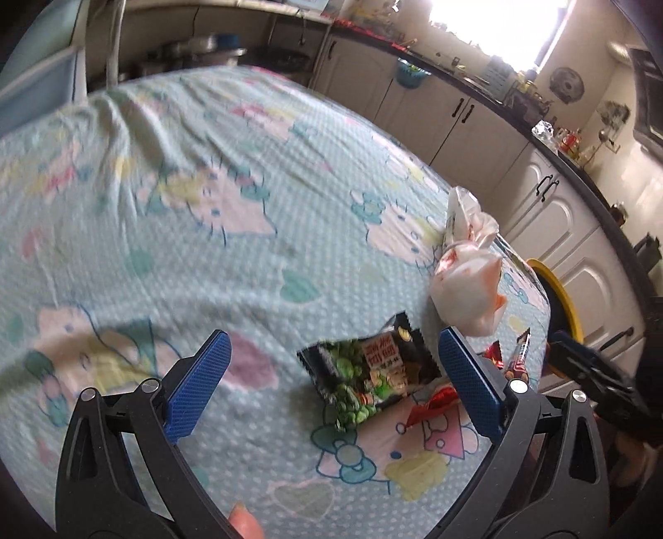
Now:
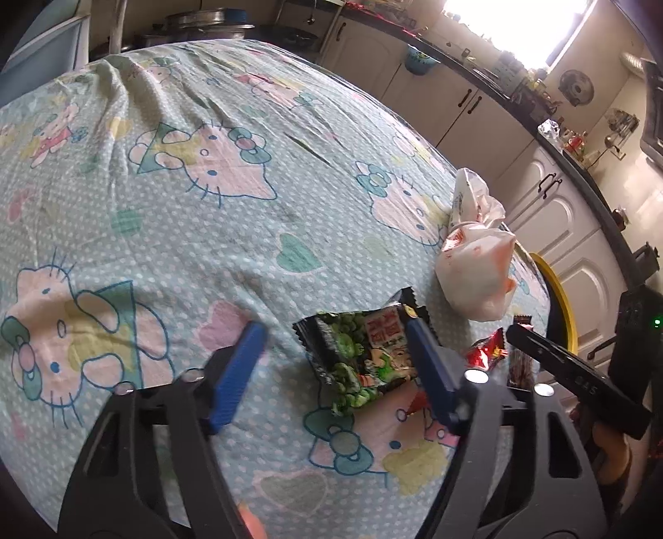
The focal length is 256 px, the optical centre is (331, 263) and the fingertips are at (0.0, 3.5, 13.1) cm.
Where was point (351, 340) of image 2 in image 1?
[350, 363]
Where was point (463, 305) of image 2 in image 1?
[456, 324]
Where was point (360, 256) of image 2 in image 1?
[357, 285]
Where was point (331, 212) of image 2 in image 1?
[328, 244]
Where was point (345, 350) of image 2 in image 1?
[345, 373]
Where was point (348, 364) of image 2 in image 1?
[348, 385]
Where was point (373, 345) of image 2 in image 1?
[371, 366]
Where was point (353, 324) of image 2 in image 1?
[351, 349]
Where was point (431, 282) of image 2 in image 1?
[427, 303]
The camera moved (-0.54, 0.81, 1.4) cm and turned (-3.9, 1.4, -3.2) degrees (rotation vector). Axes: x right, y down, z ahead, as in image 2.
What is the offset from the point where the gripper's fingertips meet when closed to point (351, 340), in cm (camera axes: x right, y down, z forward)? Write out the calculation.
Same point in image 1: (350, 363)
Lens distortion: small
With the camera's turn undone = (350, 363) rotated by (3.9, -1.4, 3.2) degrees = (338, 344)
Disparity in x = 338 - 351 = -13 px
Pixels from centre = 338 - 331 = 7 px
Depth = (focal length × move right - pixels from centre × move ahead) / disparity = (256 × (-0.54) - 7 × 1.4) / (-13) = (-138.24 - 9.8) / (-13) = -148.04 / (-13) = 11.4 cm
Right of the camera = (x - centre x) × depth / focal length = (351 - 331) × 11.4 / 256 = 0.9 cm
Down from the camera = (y - centre y) × depth / focal length = (340 - 263) × 11.4 / 256 = 3.4 cm
From the fingertips = (right, down, depth) - fingertips = (0.9, 3.4, 11.4) - (0.0, 3.5, 13.1) = (0.9, -0.1, -1.7) cm
Would closing now pinch that exact spot? yes
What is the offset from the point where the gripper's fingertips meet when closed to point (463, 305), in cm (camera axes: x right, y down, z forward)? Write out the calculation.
Same point in image 1: (456, 324)
Lens distortion: large, but it mostly cancels out here
With the camera's turn undone = (456, 324) rotated by (3.9, -1.4, 3.2) degrees = (444, 312)
Disparity in x = 444 - 463 = -19 px
Pixels from centre = 444 - 331 = 113 px
Depth = (focal length × move right - pixels from centre × move ahead) / disparity = (256 × (-0.54) - 113 × 1.4) / (-19) = (-138.24 - 158.2) / (-19) = -296.44 / (-19) = 15.6 cm
Right of the camera ≈ 9.0 cm
Down from the camera ≈ 2.8 cm
From the fingertips = (right, down, depth) - fingertips = (9.0, 2.8, 15.6) - (0.0, 3.5, 13.1) = (9.0, -0.7, 2.5) cm
Would closing now pinch that exact spot? no
